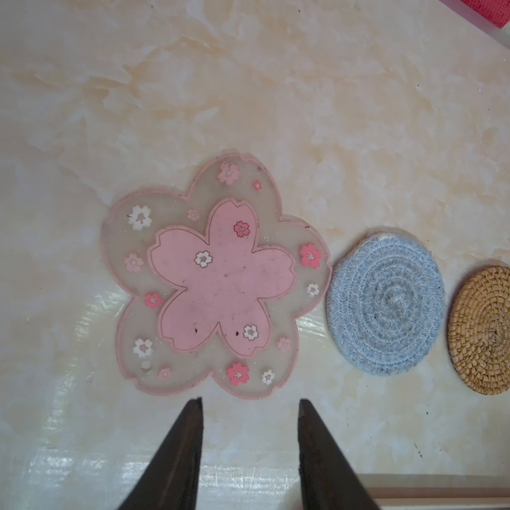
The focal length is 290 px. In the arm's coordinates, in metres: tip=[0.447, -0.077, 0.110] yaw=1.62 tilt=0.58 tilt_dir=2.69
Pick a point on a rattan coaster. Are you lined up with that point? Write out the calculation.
Rattan coaster: pixel (494, 317)
Where the gripper would land: (207, 338)
Error right in the image ~ 0.257 m
Error up in the image ~ -0.002 m
Image right, in the arm's axes = (cos(yaw), sin(yaw)) = (cos(1.62), sin(1.62)) = (-0.049, 0.999)
Image up, in the arm's axes = (-sin(yaw), cos(yaw)) = (-0.999, -0.049)
Move = error right * image right + error up * image up = 0.257 * (-0.049, 0.999) + (-0.002) * (-0.999, -0.049) = (-0.011, 0.257) m
New position = tip + move = (0.447, -0.077) + (-0.011, 0.257) = (0.436, 0.180) m
Length of the move = sqrt((-0.011)**2 + 0.257**2) = 0.257 m
Lined up (within 0.02 m)? 0.257 >= 0.02, so no
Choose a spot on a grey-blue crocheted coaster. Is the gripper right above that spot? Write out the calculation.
Grey-blue crocheted coaster: pixel (387, 293)
Where the gripper would land: (207, 338)
Error right in the image ~ 0.139 m
Error up in the image ~ 0.023 m
Image right, in the arm's axes = (cos(yaw), sin(yaw)) = (cos(1.62), sin(1.62)) = (-0.049, 0.999)
Image up, in the arm's axes = (-sin(yaw), cos(yaw)) = (-0.999, -0.049)
Move = error right * image right + error up * image up = 0.139 * (-0.049, 0.999) + 0.023 * (-0.999, -0.049) = (-0.030, 0.138) m
New position = tip + move = (0.447, -0.077) + (-0.030, 0.138) = (0.417, 0.061) m
Length of the move = sqrt((-0.030)**2 + 0.138**2) = 0.141 m
Lined up (within 0.02 m)? 0.141 >= 0.02, so no
